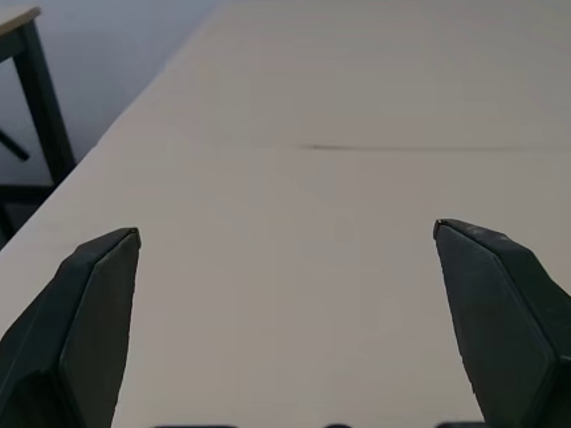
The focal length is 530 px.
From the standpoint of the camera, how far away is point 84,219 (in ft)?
1.215

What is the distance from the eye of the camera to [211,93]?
584 millimetres

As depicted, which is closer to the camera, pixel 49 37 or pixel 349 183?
pixel 349 183

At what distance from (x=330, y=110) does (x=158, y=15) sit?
901 millimetres

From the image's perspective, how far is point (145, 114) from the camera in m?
0.545

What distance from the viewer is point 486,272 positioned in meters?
0.098

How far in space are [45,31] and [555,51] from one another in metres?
1.216

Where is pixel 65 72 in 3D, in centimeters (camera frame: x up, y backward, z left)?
(39.0, -140.6, 60.4)

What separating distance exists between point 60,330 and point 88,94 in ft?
4.868

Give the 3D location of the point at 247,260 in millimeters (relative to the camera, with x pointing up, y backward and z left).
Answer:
(-28, -320, 24)

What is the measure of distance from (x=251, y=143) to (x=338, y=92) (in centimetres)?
14.5

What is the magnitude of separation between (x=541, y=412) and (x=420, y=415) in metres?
0.154

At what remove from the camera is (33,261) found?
1.078 feet

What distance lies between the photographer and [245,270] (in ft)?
1.021

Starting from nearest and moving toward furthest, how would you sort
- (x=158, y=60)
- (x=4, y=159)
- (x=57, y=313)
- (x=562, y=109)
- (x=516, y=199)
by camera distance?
(x=57, y=313)
(x=516, y=199)
(x=562, y=109)
(x=158, y=60)
(x=4, y=159)

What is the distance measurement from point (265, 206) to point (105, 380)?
11.10 inches

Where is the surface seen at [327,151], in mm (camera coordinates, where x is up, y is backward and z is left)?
(52, -442, -35)

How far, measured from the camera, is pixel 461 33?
28.06 inches

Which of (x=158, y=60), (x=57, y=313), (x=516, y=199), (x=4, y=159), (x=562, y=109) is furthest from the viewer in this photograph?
(x=4, y=159)

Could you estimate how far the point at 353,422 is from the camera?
221 millimetres

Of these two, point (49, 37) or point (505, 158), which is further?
point (49, 37)

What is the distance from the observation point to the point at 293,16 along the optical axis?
883mm

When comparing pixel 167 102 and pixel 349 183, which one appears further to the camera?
pixel 167 102
